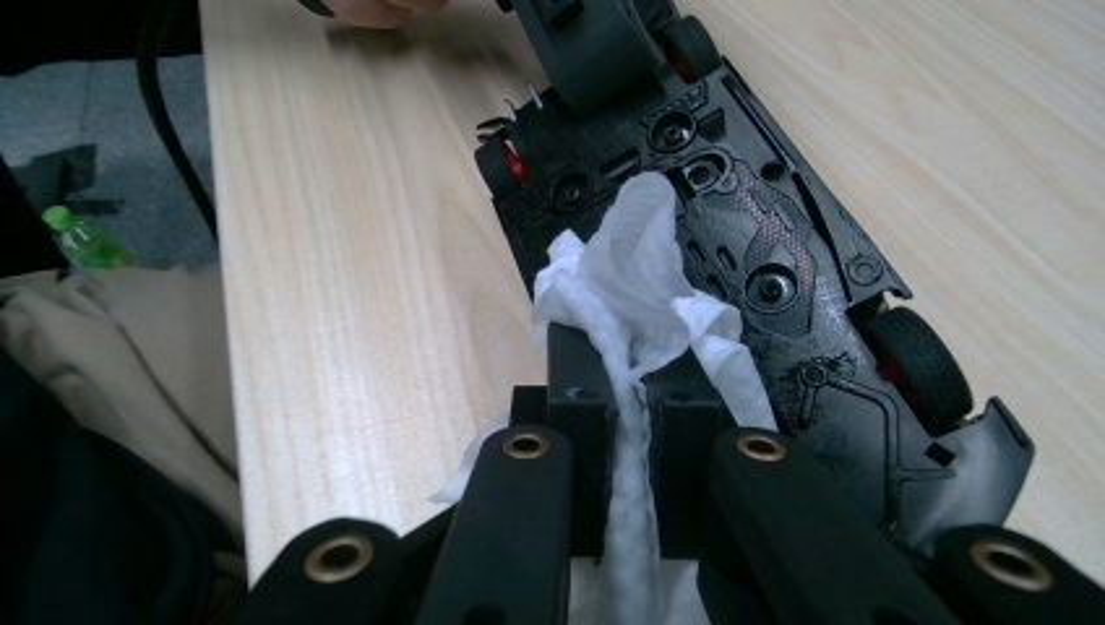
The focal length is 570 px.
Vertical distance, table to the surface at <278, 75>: 0 mm.
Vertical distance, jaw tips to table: 34 mm.
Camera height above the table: 130 mm.
